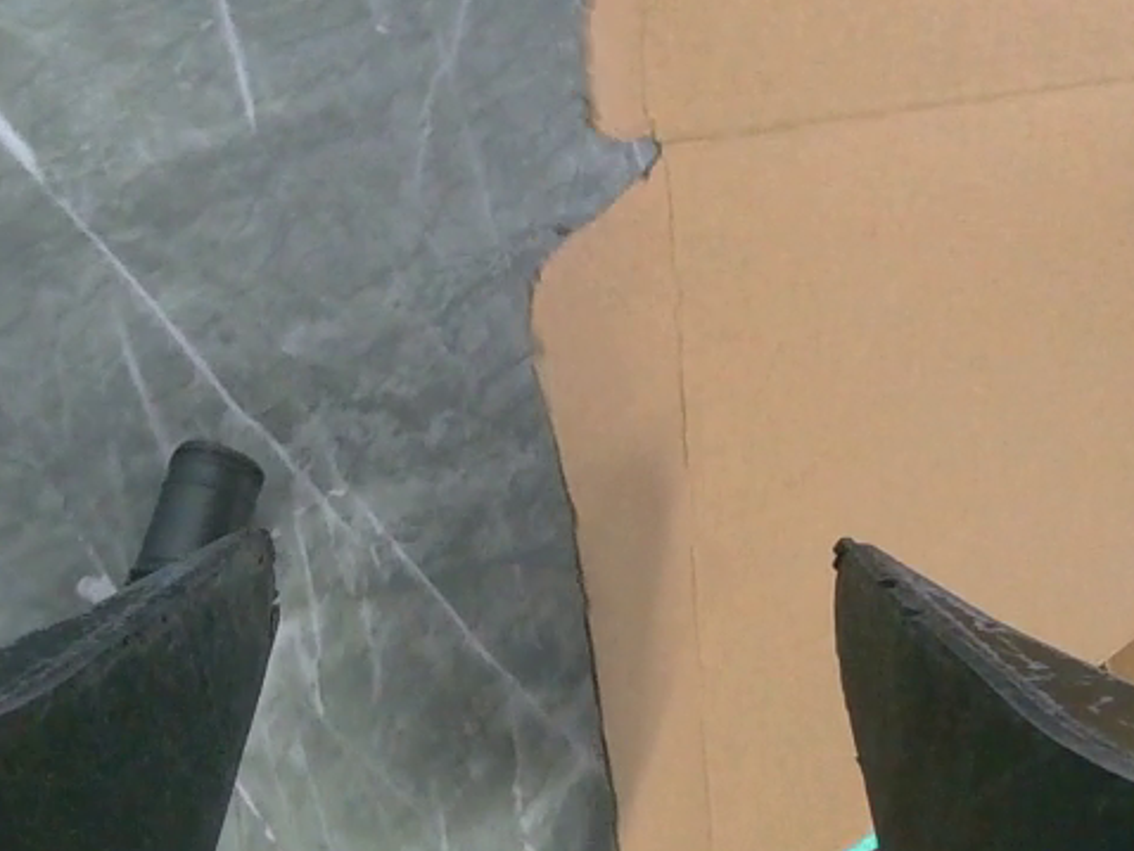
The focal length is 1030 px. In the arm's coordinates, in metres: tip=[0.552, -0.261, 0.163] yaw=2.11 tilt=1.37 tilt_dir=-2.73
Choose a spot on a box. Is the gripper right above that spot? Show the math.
Box: at (969, 323)
Where the gripper would land: (269, 706)
Error right in the picture ≈ 0.107 m
Error up in the picture ≈ 0.076 m
Picture right, in the arm's axes = (cos(yaw), sin(yaw)) = (cos(2.11), sin(2.11)) = (-0.513, 0.858)
Picture up, in the arm's axes = (-sin(yaw), cos(yaw)) = (-0.858, -0.513)
Move = error right · picture right + error up · picture up = 0.107 · (-0.513, 0.858) + 0.076 · (-0.858, -0.513) = (-0.120, 0.053) m
Target = tip + move = (0.552, -0.261) + (-0.120, 0.053) = (0.432, -0.208) m
Distance to move = √((-0.120)² + 0.053²) = 0.131 m
Lined up (within 0.02 m)? 0.131 ≥ 0.02, so no
